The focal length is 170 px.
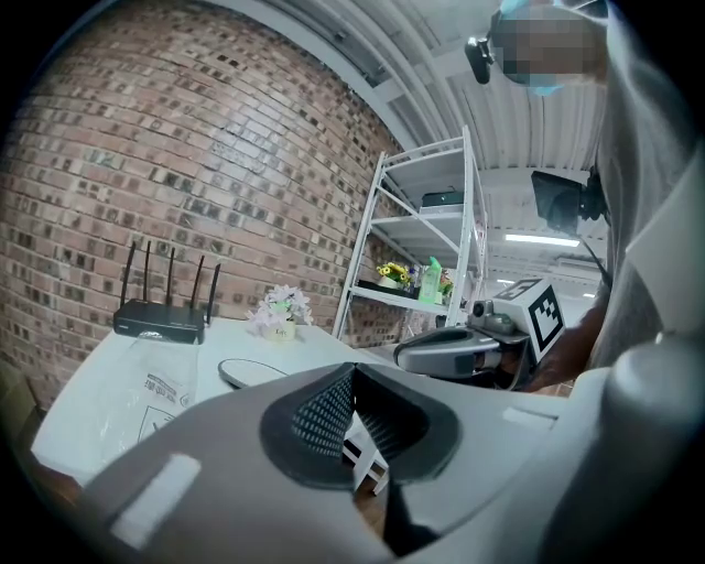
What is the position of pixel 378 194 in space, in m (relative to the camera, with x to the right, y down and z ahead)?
(0.178, -0.561, 1.017)

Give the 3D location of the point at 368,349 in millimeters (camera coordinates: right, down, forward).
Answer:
(123, 508, 1137)

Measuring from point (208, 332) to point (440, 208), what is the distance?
1.081m

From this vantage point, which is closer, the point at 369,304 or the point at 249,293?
the point at 249,293

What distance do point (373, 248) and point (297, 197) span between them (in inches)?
23.98

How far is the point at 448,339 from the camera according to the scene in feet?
0.627

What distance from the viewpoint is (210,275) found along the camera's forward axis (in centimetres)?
52.5

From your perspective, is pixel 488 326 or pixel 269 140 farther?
pixel 269 140

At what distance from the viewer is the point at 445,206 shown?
0.714 meters

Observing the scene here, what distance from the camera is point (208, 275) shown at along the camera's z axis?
0.519 metres

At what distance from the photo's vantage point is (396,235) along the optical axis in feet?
3.562

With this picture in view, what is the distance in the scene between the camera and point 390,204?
1.222 meters

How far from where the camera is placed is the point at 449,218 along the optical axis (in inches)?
25.53

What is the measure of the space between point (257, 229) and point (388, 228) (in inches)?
29.47

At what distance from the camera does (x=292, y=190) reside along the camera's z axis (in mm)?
700

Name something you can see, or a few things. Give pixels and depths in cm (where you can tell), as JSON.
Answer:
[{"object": "footwear", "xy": [251, 371], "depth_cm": 33.2}, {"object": "bag", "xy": [154, 386]}]

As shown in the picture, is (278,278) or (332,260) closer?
(278,278)

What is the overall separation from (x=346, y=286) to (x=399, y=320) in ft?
2.706
